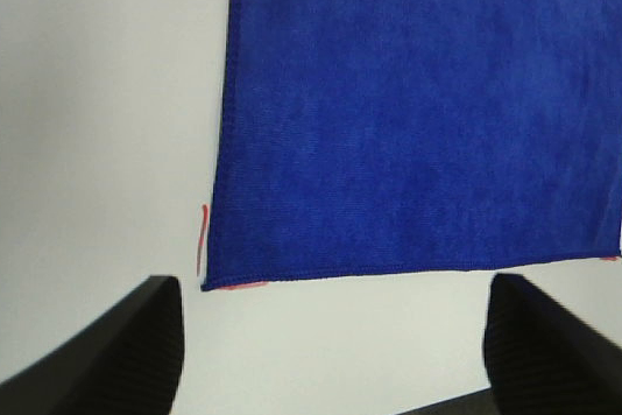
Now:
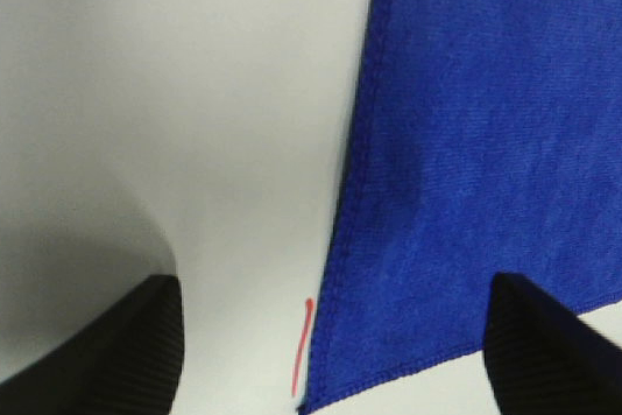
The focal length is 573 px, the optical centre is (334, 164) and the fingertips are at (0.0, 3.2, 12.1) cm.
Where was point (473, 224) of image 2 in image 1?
[319, 175]
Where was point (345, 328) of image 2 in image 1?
[231, 230]
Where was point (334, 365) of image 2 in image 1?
[226, 257]
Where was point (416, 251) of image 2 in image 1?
[278, 186]
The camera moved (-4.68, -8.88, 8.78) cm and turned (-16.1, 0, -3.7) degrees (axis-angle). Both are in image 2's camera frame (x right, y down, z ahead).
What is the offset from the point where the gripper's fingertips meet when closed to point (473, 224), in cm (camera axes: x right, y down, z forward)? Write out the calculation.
In image 1: (319, 175)
Lens distortion: small
With the camera's turn undone = (319, 175) rotated by (16.1, 0, 3.7) degrees = (323, 10)
Parallax in y = 10 - 224 = -214 px
Pixels from centre = 10 - 164 = -154 px
Depth = (focal length · move down - pixels from centre · move ahead) / parallax = (573 · (-8.88) - (-154) · 8.78) / (-214) = (-5088.24 - (-1352.12)) / (-214) = -3736.12 / (-214) = 17.5 cm
Right of the camera = (x - centre x) · depth / focal length = (473 - 334) · 17.5 / 573 = 4.2 cm
Down from the camera = (y - centre y) · depth / focal length = (224 - 164) · 17.5 / 573 = 1.8 cm
Offset = (right, down, depth) - fingertips = (4.2, 1.8, 17.5) - (0.0, 3.2, 12.1) = (4.2, -1.4, 5.4) cm
Between the fingers? no
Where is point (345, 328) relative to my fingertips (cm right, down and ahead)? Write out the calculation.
In image 1: (231, 230)
Lens distortion: small
With the camera's turn undone = (231, 230) rotated by (16.1, 0, 3.7) degrees = (231, 61)
Parallax in y = 61 - 328 = -267 px
Pixels from centre = 61 - 164 = -103 px
Depth = (focal length · move down - pixels from centre · move ahead) / parallax = (573 · (-8.88) - (-103) · 8.78) / (-267) = (-5088.24 - (-904.34)) / (-267) = -4183.9 / (-267) = 15.7 cm
Right of the camera = (x - centre x) · depth / focal length = (345 - 334) · 15.7 / 573 = 0.3 cm
Down from the camera = (y - centre y) · depth / focal length = (328 - 164) · 15.7 / 573 = 4.5 cm
Offset = (right, down, depth) - fingertips = (0.3, 4.5, 15.7) - (0.0, 3.2, 12.1) = (0.3, 1.3, 3.6) cm
Between the fingers? no
